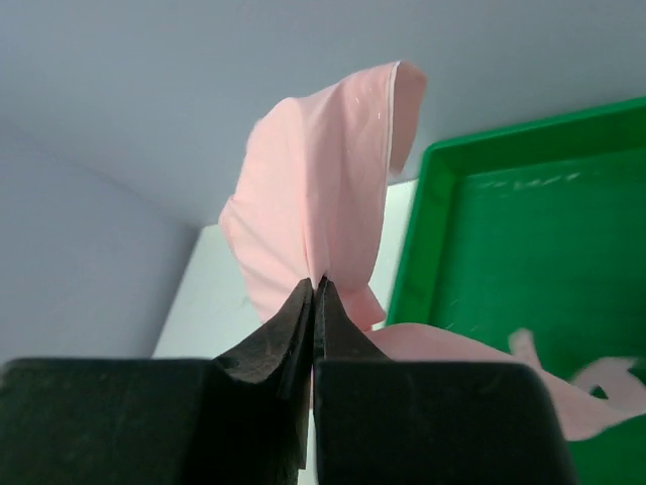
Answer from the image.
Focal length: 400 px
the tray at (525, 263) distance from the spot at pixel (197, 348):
55.2cm
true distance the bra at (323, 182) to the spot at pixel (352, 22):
28.7cm
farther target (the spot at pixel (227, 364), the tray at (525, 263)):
the tray at (525, 263)
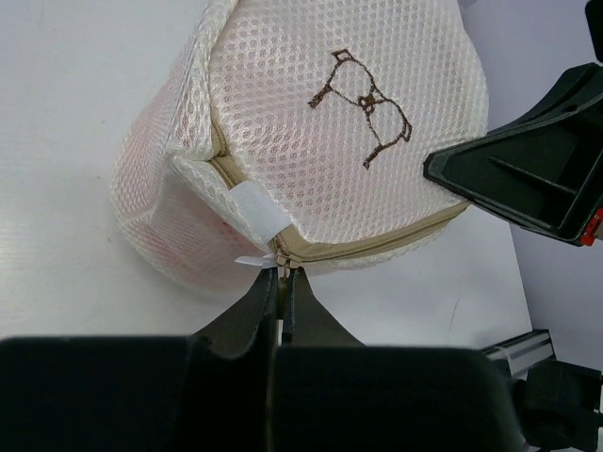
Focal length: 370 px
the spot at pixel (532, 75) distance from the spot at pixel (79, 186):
79.8cm
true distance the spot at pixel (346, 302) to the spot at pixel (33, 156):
31.7cm
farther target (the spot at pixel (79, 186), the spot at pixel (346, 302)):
the spot at pixel (346, 302)
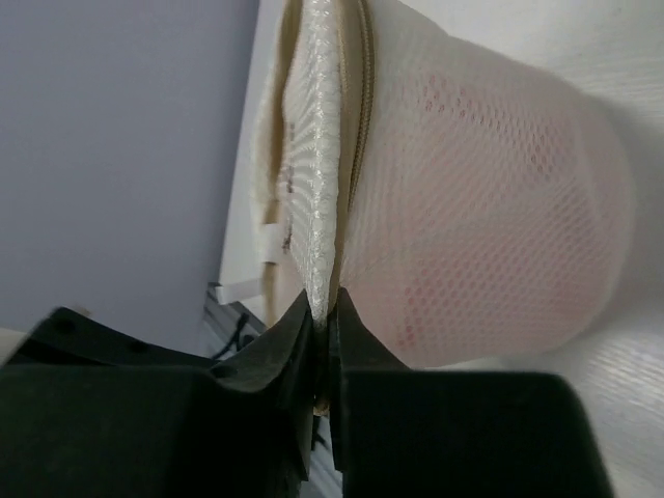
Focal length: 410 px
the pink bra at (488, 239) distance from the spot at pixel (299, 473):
11.7cm
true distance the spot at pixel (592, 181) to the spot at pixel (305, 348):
16.6cm
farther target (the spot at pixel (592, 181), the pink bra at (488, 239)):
the spot at pixel (592, 181)
